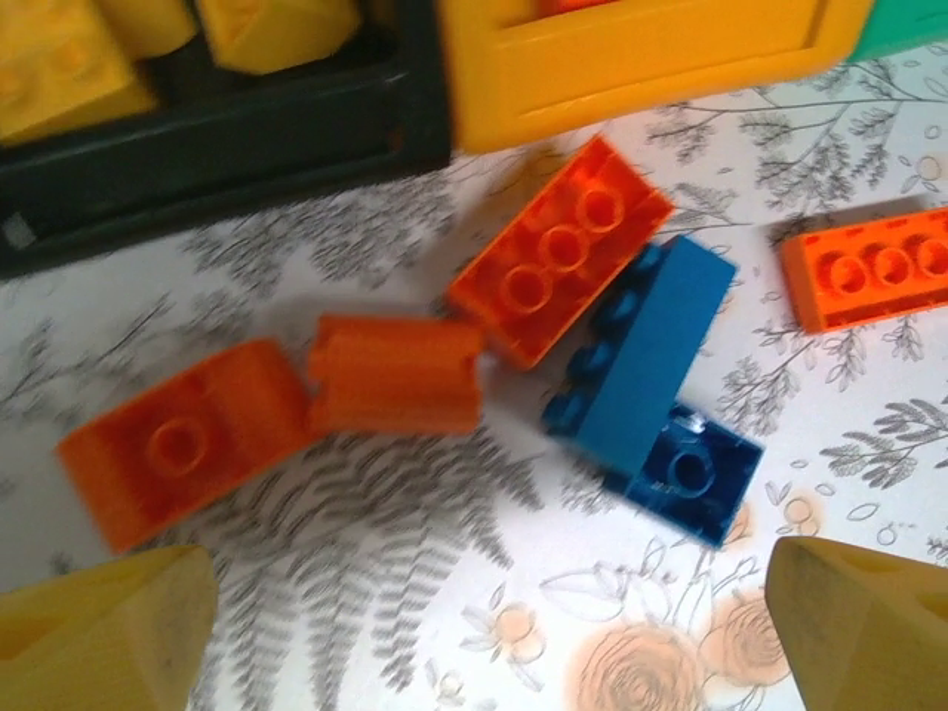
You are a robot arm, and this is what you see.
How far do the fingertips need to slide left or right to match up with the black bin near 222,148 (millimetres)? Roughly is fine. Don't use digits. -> Left: sixty-two millimetres.
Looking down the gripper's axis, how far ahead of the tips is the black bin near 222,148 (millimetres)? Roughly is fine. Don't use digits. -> Seventy-two millimetres.
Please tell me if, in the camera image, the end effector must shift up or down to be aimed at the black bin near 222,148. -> Up.
